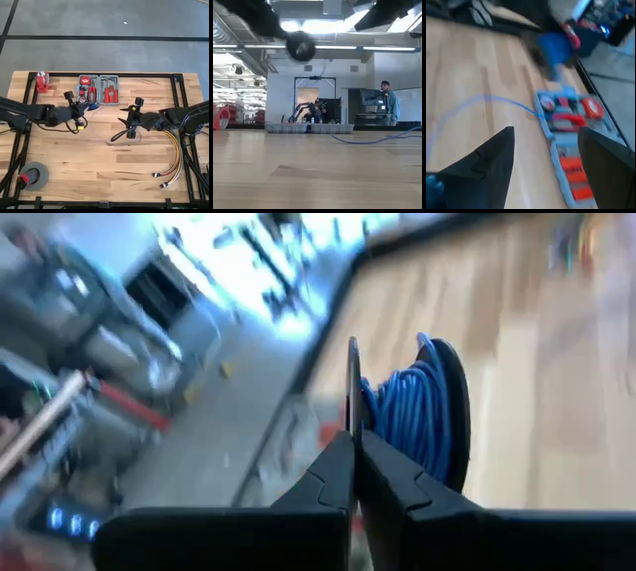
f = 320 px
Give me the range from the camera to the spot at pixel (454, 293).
Depth: 0.47 meters.

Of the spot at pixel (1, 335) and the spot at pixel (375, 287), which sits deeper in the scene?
That would be the spot at pixel (1, 335).

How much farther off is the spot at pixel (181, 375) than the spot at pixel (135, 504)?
Around 0.99 meters, I think.

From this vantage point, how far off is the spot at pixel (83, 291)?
2.86 meters, roughly.

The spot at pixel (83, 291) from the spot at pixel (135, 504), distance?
Approximately 1.96 meters.

